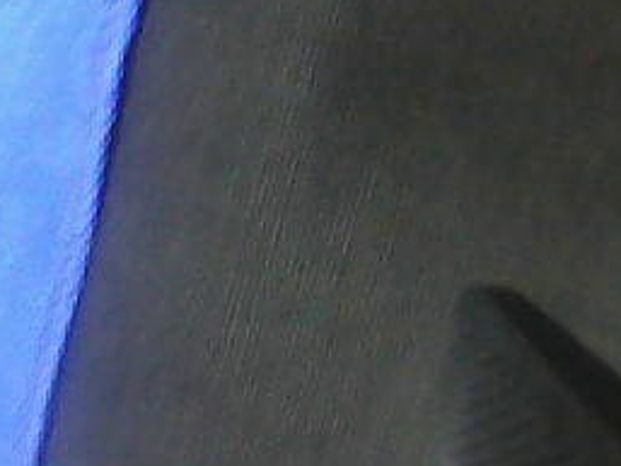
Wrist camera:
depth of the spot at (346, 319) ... 0.18 m
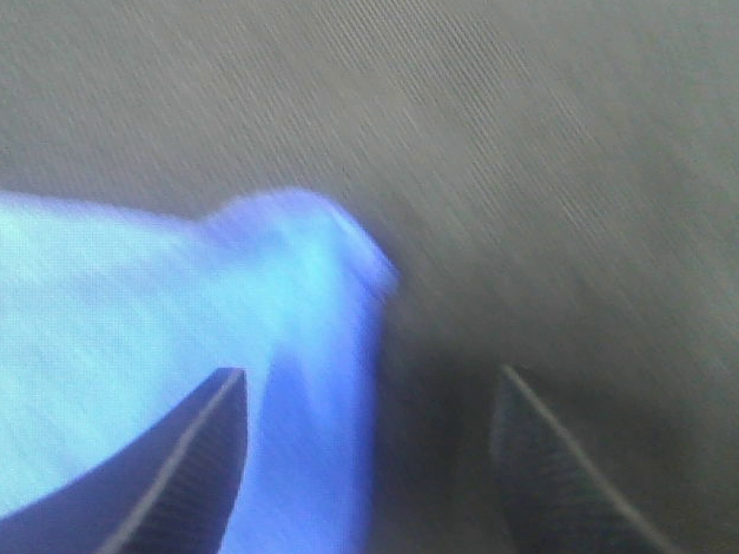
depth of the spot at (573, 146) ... 0.17 m
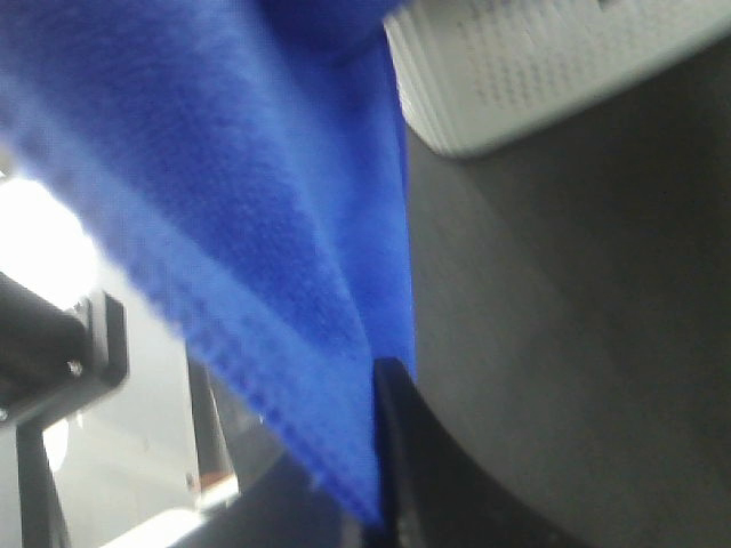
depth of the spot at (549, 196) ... 0.36 m
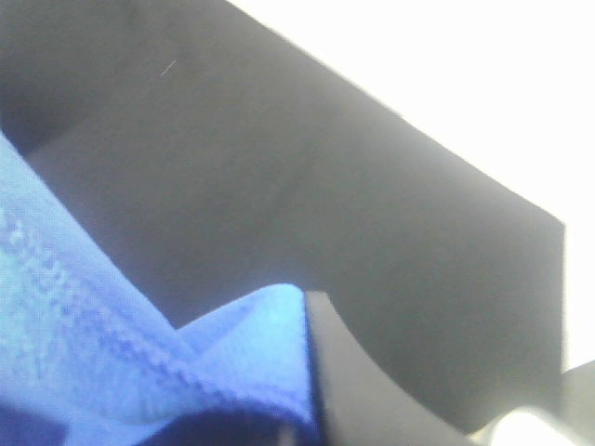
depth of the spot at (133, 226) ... 0.60 m
